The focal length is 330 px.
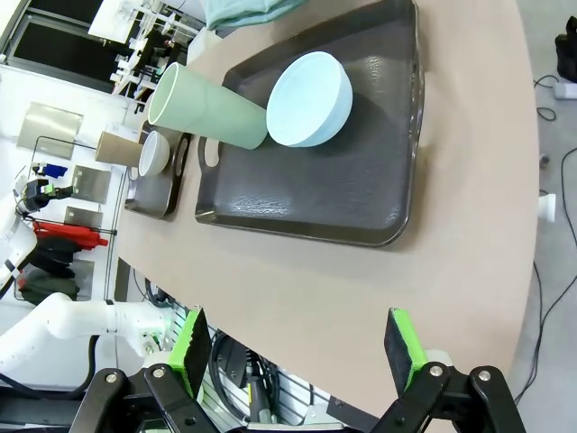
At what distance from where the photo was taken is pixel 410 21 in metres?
0.303

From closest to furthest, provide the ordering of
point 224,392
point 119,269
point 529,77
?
1. point 529,77
2. point 224,392
3. point 119,269

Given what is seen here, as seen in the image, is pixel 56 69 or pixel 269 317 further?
pixel 56 69

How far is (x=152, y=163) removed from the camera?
69.8 centimetres

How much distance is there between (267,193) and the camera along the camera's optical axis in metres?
0.445

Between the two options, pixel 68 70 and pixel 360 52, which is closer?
pixel 360 52

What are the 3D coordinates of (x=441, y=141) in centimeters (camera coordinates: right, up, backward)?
(14.2, 7.7, -27.7)

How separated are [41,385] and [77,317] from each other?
4467mm

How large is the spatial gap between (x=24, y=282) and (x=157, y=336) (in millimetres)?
3721

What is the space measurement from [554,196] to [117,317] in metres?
1.451

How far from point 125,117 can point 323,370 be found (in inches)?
172.49

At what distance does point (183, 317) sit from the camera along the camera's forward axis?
2.962 feet

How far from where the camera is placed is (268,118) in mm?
380

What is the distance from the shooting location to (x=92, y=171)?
3646 mm

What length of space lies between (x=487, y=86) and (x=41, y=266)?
15.144 ft

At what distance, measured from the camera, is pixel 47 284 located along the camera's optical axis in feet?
10.985

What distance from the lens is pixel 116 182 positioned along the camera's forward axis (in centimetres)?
390.9

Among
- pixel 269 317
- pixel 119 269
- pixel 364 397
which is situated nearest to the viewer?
pixel 364 397

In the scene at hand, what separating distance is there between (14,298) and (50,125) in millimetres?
2282

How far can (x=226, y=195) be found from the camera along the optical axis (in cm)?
52.3

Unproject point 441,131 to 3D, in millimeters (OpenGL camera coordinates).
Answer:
(143, 88, -279)

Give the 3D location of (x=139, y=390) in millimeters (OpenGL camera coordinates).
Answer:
(-46, -51, -85)
